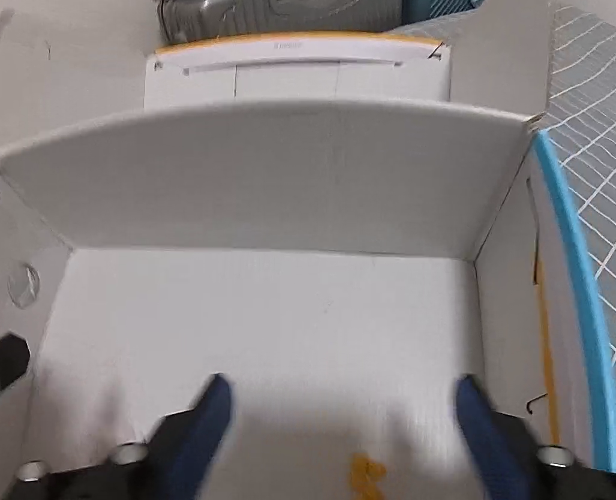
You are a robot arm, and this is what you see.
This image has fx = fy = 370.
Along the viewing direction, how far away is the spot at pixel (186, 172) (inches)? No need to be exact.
8 in
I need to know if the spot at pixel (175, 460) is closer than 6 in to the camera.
yes
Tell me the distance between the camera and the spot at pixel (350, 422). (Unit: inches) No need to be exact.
7 in
